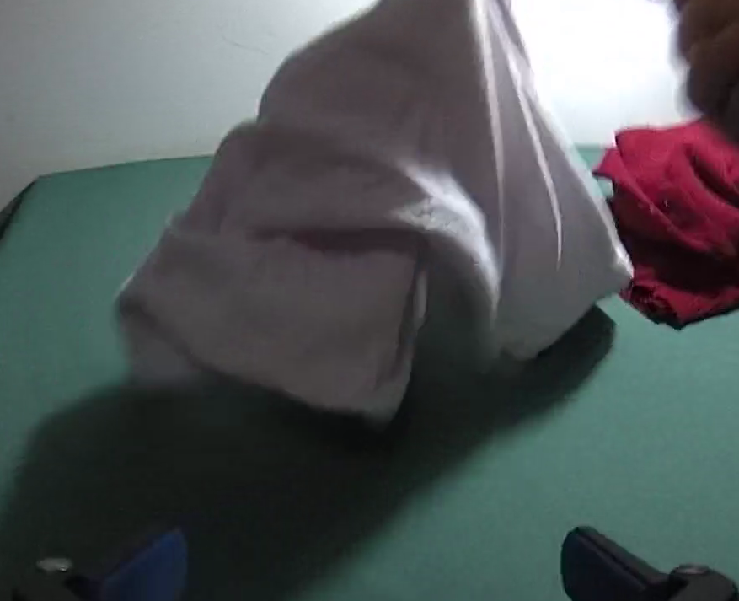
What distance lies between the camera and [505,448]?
342 millimetres

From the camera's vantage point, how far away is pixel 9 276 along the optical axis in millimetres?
476

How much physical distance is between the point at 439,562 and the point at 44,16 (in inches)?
27.30

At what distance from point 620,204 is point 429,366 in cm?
28.0

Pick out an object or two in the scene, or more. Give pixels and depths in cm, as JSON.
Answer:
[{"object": "red garment", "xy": [700, 224], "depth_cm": 49.3}]

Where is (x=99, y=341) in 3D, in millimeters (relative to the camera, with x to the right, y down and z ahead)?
(-187, 25, 406)

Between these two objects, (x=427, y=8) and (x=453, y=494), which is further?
(x=453, y=494)

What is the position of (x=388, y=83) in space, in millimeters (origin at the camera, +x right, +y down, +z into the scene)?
(8, -95, 264)

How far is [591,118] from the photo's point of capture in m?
0.880

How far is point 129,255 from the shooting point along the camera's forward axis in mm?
514

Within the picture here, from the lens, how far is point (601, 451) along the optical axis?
0.343 m

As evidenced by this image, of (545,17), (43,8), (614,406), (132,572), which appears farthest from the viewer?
(545,17)

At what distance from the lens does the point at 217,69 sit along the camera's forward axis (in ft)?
2.313

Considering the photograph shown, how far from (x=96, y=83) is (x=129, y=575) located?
0.696 metres

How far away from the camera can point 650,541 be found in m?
0.286

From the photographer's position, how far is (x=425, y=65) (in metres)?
0.260

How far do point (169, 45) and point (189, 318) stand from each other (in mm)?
520

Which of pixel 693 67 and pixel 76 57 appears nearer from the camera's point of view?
pixel 693 67
